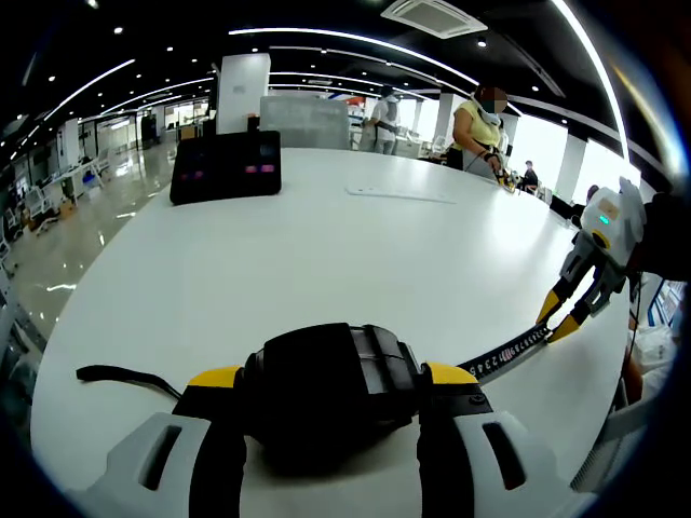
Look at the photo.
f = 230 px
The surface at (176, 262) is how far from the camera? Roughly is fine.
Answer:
Close to 23 cm.
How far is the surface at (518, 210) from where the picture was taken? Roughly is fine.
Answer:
Somewhere near 70 cm.
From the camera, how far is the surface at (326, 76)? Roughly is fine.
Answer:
Estimated at 493 cm.
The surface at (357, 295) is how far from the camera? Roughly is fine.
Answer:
23 cm or so.
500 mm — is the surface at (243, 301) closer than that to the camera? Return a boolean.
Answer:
True
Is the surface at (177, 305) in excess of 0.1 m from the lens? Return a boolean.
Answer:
True
